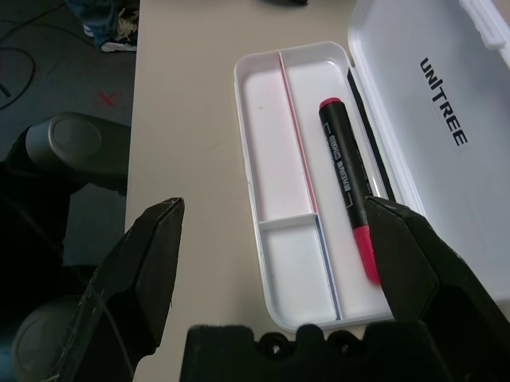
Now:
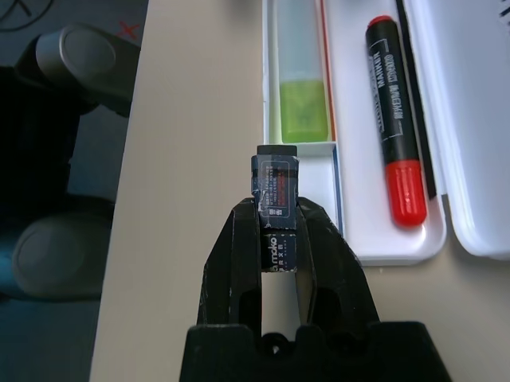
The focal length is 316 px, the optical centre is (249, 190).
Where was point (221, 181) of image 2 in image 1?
[219, 260]
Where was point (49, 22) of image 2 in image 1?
[28, 100]
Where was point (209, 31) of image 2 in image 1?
[191, 122]
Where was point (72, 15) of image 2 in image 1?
[51, 91]
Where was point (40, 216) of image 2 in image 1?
[38, 305]
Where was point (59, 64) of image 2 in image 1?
[50, 153]
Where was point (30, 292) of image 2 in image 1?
out of view
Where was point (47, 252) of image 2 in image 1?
[47, 342]
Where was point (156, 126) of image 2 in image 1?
hidden
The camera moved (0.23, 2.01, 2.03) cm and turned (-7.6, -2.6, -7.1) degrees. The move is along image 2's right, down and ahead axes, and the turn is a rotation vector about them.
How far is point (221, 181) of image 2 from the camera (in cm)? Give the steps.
Match in image 1: (219, 260)
Lens distortion: small
With the camera's turn undone = (219, 260) rotated by (7.6, 2.6, 7.1) degrees = (228, 214)
Shift in y = 214 - 181 = 33 px
Pixels from centre = 214 - 190 = 24 px
Depth = (focal length × move down - pixels from centre × move ahead) / shift = (316 × 2.01 - 24 × 2.03) / 33 = (635.16 - 48.72) / 33 = 586.44 / 33 = 17.8 cm
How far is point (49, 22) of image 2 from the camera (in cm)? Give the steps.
Match in image 1: (28, 100)
Lens distortion: small
With the camera's turn undone = (28, 100) rotated by (7.6, 2.6, 7.1) degrees = (53, 29)
Shift in y = 29 - 22 = 7 px, too small to triangulate
Depth ≈ 117.2 cm
